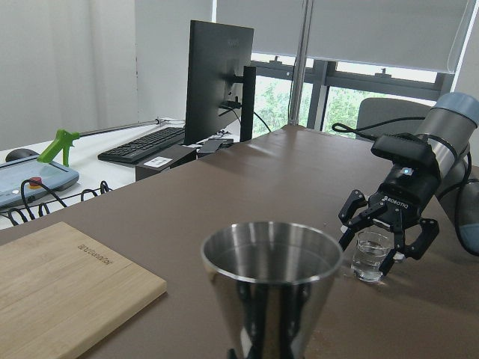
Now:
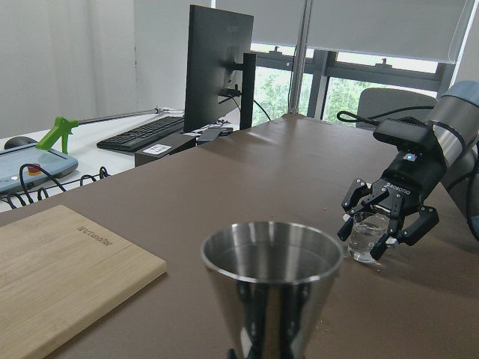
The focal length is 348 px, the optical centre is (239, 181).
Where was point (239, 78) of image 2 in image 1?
[239, 91]
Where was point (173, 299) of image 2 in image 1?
[173, 320]
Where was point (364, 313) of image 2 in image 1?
[364, 333]
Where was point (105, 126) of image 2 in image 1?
[105, 137]
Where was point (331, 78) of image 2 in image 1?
[331, 88]
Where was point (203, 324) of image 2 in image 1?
[204, 346]
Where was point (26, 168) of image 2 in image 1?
[27, 183]
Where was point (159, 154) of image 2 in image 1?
[160, 167]
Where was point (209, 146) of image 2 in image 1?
[210, 159]
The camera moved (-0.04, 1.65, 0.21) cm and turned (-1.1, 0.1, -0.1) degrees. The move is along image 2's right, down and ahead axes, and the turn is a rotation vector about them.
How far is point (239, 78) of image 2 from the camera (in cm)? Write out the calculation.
Same point in image 1: (239, 91)
Lens distortion: small
Corrected for the turn = (239, 91) rotated by (1.1, -0.1, 0.1) degrees = (239, 84)
Shift in y = 84 - 78 = 6 px, too small to triangulate
Estimated depth ~ 121.2 cm
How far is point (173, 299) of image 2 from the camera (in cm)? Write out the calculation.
Same point in image 1: (173, 320)
Lens distortion: small
Corrected for the turn = (173, 320) rotated by (1.1, -0.1, 0.1) degrees = (173, 312)
Shift in y = 312 - 299 = 13 px
Pixels from centre = 312 - 181 = 131 px
Depth = (focal length * move down - pixels from centre * move ahead) / shift = (348 * 1.65 - 131 * 0.21) / 13 = (574.2 - 27.51) / 13 = 546.69 / 13 = 42.1 cm
